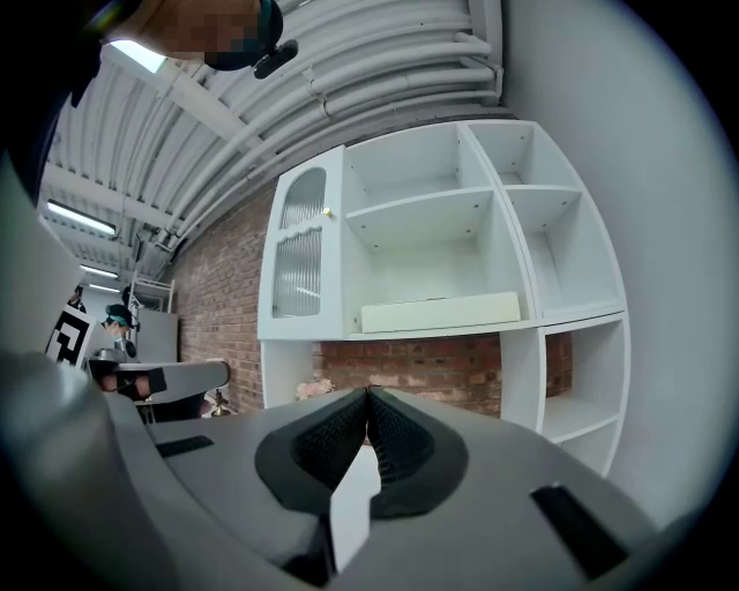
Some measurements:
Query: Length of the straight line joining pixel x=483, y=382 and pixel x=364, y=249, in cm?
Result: 61.5 cm.
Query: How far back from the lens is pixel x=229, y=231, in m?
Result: 1.304 m.
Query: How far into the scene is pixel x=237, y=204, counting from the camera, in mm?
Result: 1373 mm.
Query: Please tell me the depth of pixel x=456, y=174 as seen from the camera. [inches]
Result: 23.5 in.
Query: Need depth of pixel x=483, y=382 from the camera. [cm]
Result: 50.7 cm.
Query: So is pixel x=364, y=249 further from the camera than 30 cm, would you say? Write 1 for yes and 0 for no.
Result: 1
